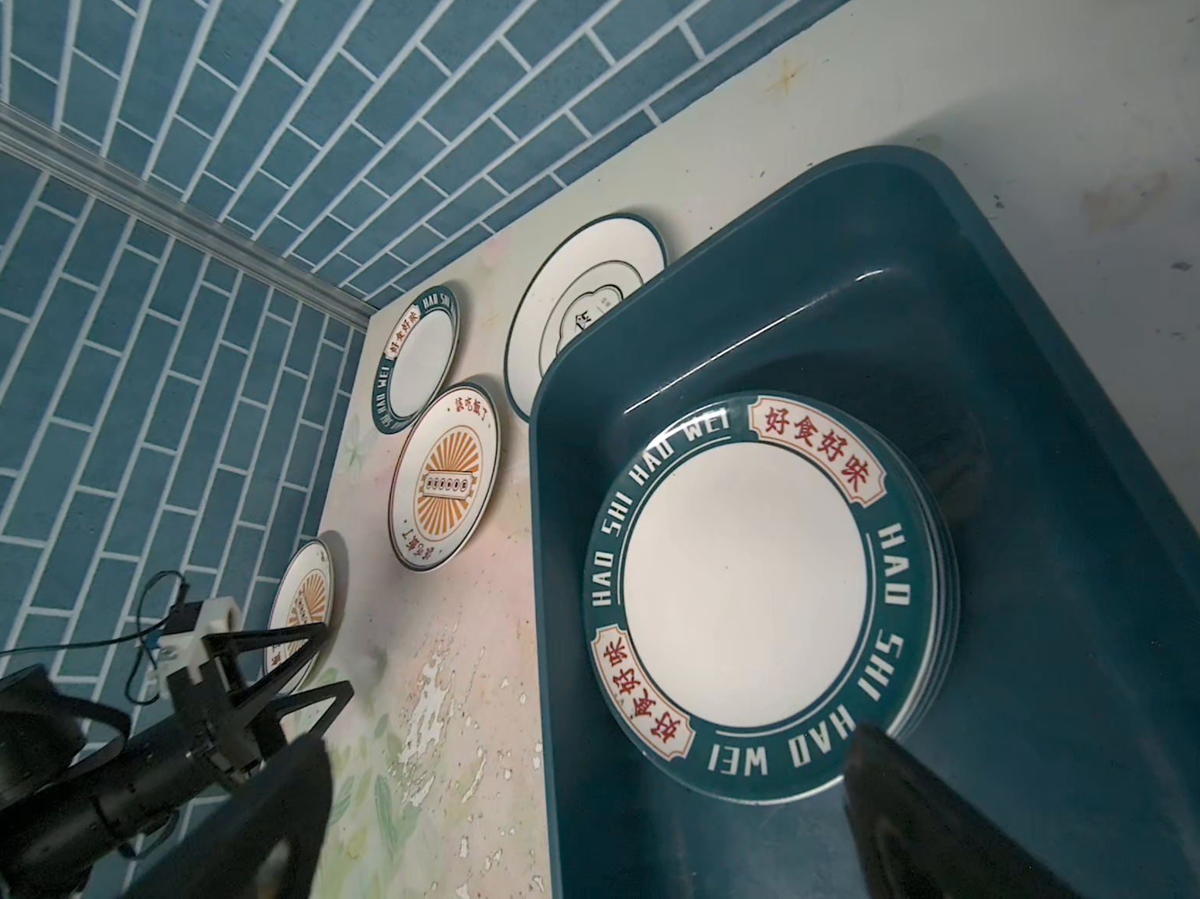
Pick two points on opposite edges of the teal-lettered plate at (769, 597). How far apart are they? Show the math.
Physical size ≈ 17.3 cm
Edge pixels: (610, 707), (919, 482)
Size in the image = √((919 - 610)² + (707 - 482)²) = 382 px
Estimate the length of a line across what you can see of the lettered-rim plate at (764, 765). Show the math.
Physical size ≈ 17.2 cm
Edge pixels: (616, 719), (908, 470)
Size in the image = √((908 - 616)² + (719 - 470)²) = 384 px
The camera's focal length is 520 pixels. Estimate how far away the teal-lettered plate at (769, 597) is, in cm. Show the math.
Distance = focal length · physical size / size in the image = 520 · 17.3 / 382 = 23.5 cm
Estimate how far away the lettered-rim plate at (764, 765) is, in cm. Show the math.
Distance = focal length · physical size / size in the image = 520 · 17.2 / 384 = 23.3 cm
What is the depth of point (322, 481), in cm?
79.2
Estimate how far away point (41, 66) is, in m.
0.523
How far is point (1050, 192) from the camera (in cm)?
25.3
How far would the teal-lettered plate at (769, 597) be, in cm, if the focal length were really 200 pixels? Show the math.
Distance = focal length · physical size / size in the image = 200 · 17.3 / 382 = 9.1 cm
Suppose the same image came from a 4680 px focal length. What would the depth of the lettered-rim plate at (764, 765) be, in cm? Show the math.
Distance = focal length · physical size / size in the image = 4680 · 17.2 / 384 = 209.6 cm
